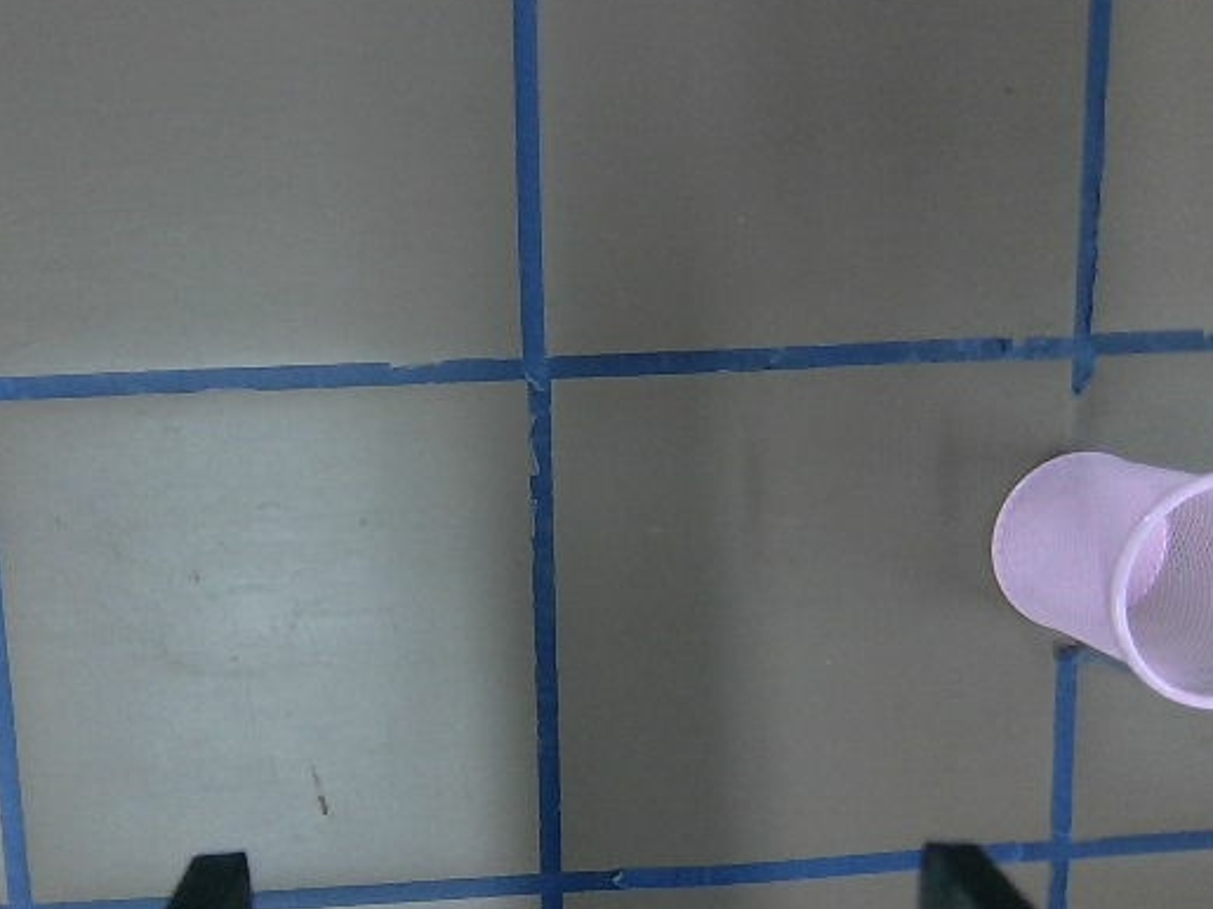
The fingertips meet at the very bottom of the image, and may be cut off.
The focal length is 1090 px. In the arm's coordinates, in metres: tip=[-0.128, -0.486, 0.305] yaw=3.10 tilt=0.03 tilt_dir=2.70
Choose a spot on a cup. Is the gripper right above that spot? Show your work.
Cup: at (1122, 575)
Spot straight below the gripper: (505, 519)
Gap right in the image ≈ 0.217 m
Gap up in the image ≈ -0.011 m
Image right, in the arm's axes = (cos(yaw), sin(yaw)) = (cos(3.10), sin(3.10)) = (-0.999, 0.042)
Image up, in the arm's axes = (-sin(yaw), cos(yaw)) = (-0.042, -0.999)
Move = gap right × image right + gap up × image up = 0.217 × (-0.999, 0.042) + (-0.011) × (-0.042, -0.999) = (-0.216, 0.020) m
Goal = tip + move = (-0.128, -0.486) + (-0.216, 0.020) = (-0.344, -0.466) m
Distance to move = √((-0.216)² + 0.020²) = 0.217 m
Lined up (within 0.02 m)? 0.217 ≥ 0.02, so no
